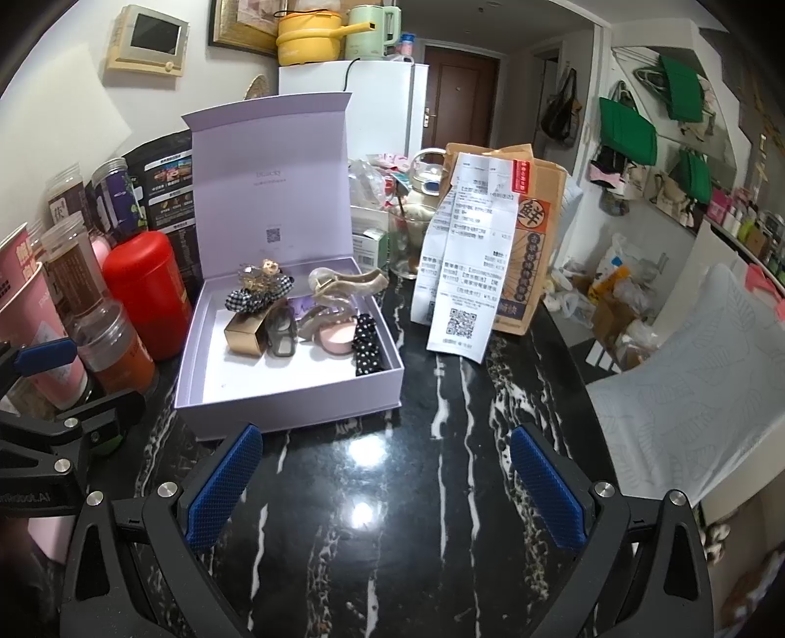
(1) Determine the vector, in mm, from the camera's origin to the red canister, with components along x right, y down, z forward.
Solution: (-273, -64, 253)
(2) If the camera's axes are x right, y down, z forward, what are the coordinates of the pink round compact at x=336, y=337 relative to the camera, in mm?
Solution: (-57, 3, 344)
